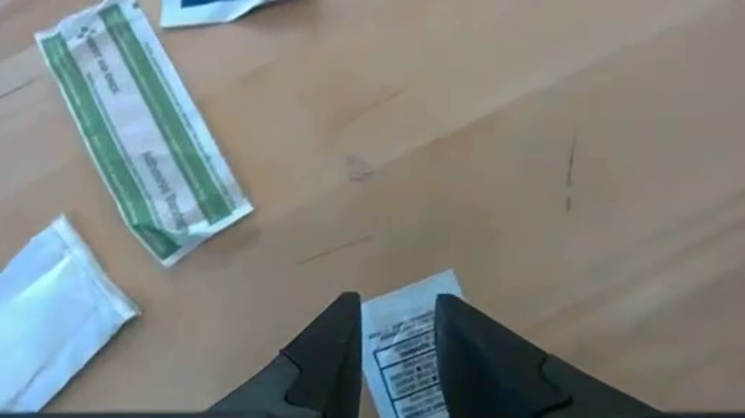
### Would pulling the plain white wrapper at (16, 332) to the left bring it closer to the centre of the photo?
no

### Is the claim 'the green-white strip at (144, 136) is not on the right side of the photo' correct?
yes

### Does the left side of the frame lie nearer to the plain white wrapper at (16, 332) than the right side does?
yes

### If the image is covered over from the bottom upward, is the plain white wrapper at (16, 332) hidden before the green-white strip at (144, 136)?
yes

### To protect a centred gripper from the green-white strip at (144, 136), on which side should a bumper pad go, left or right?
left

